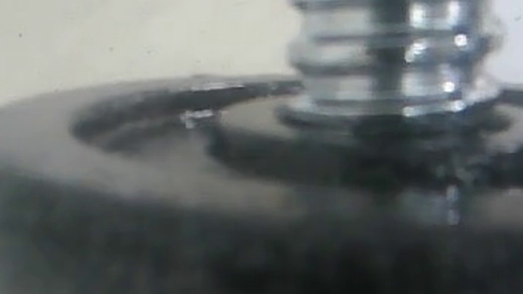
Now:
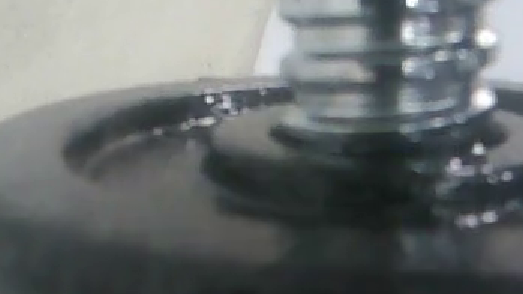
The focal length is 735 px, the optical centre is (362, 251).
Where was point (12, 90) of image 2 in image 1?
out of view
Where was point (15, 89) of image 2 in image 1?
out of view
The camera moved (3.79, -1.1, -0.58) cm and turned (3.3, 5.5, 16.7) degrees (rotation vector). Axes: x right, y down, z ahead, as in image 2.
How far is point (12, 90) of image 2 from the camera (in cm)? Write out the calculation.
Match in image 1: out of view, so can't triangulate
Depth ≈ 41.1 cm
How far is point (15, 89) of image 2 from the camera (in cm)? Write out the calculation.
Match in image 1: out of view, so can't triangulate
Depth ≈ 41.2 cm
